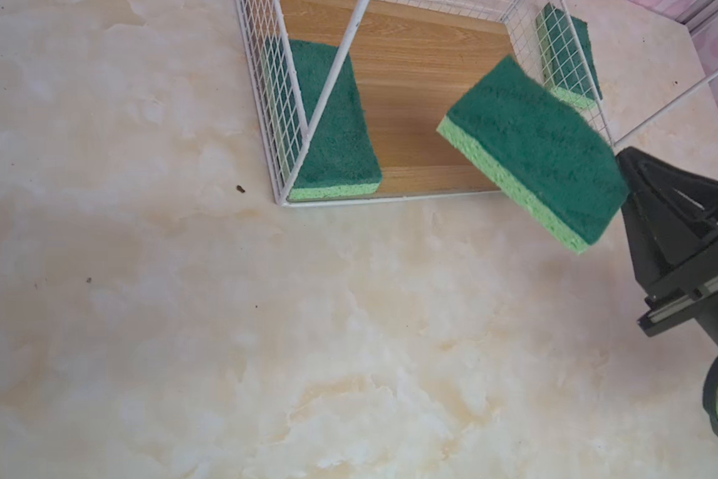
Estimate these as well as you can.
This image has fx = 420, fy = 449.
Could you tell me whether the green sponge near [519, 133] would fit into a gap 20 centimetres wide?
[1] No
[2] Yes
[2]
